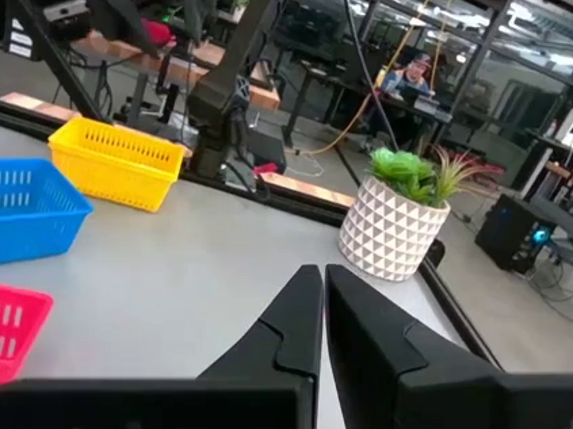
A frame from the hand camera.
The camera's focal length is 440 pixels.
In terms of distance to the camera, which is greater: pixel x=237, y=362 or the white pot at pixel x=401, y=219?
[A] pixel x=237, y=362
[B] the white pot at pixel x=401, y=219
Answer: [B] the white pot at pixel x=401, y=219
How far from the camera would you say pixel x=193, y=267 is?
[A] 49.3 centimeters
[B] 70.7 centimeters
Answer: [A] 49.3 centimeters
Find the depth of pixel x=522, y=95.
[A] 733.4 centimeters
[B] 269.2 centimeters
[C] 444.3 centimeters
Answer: [C] 444.3 centimeters
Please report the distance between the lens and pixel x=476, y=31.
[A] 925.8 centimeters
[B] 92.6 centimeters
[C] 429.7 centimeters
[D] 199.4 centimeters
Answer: [C] 429.7 centimeters
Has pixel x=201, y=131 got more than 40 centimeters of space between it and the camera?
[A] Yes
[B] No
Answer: [A] Yes
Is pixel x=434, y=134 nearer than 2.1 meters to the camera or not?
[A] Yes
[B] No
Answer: [B] No
